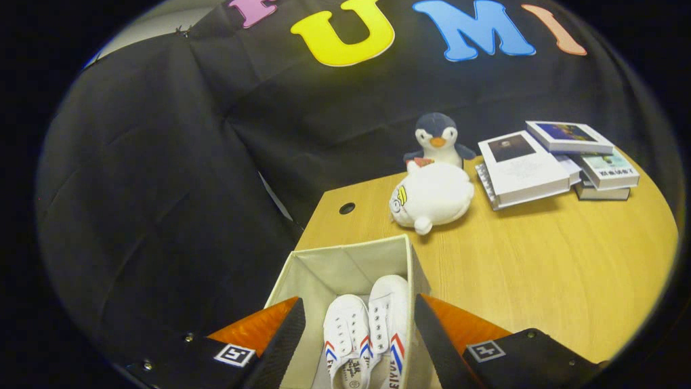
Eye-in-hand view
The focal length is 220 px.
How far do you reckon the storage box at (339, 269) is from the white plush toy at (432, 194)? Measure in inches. ~9.7 in
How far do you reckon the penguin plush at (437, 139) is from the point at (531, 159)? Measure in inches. ~9.2 in
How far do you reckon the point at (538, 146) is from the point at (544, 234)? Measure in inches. ~10.4 in
